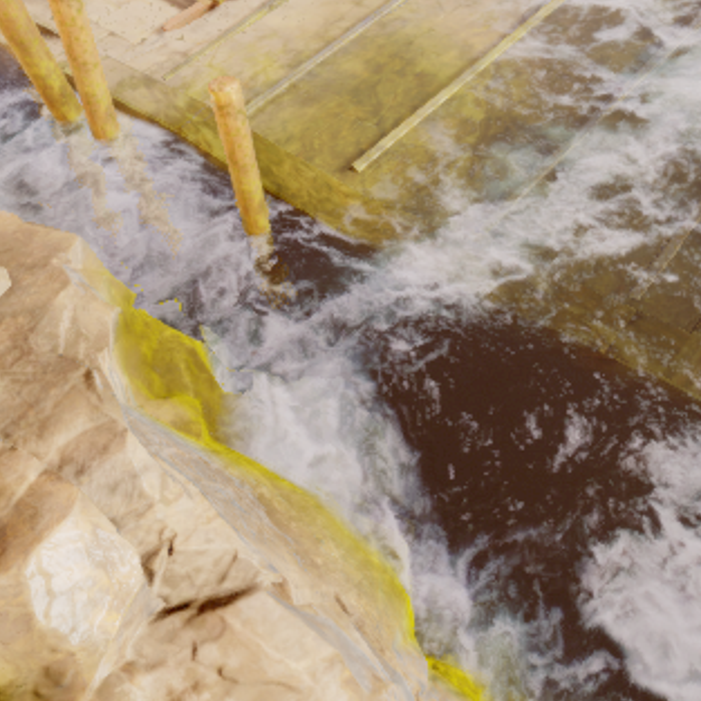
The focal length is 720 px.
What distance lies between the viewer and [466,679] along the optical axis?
4.27 m

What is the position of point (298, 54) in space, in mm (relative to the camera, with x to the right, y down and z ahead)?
(-660, -3655, 8985)

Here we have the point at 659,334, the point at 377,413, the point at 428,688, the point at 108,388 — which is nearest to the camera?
the point at 428,688

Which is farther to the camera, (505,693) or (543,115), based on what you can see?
(543,115)

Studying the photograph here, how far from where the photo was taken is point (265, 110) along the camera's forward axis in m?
8.37

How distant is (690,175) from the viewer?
286 inches

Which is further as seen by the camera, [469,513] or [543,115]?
[543,115]

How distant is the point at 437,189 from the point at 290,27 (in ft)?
12.0

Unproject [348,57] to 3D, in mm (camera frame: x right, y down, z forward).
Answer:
(-49, -3579, 8900)

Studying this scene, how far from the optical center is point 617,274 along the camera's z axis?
6.52m

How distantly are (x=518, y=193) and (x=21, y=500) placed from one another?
5.39m

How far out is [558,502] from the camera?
608 centimetres

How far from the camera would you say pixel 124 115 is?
8.74 metres

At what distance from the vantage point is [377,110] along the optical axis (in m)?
8.24

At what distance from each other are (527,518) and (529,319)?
66.5 inches

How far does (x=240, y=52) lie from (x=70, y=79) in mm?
2202

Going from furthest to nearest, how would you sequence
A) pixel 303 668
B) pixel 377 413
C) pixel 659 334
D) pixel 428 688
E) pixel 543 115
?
pixel 543 115, pixel 377 413, pixel 659 334, pixel 428 688, pixel 303 668

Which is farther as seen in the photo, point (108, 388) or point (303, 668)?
point (108, 388)

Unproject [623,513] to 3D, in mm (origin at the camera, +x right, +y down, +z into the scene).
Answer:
(2223, 1348, 5968)

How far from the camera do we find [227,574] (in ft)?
12.4

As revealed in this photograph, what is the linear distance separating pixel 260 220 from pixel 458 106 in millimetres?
2760

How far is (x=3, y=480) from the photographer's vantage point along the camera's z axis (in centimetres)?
381

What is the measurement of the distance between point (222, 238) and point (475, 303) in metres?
3.44
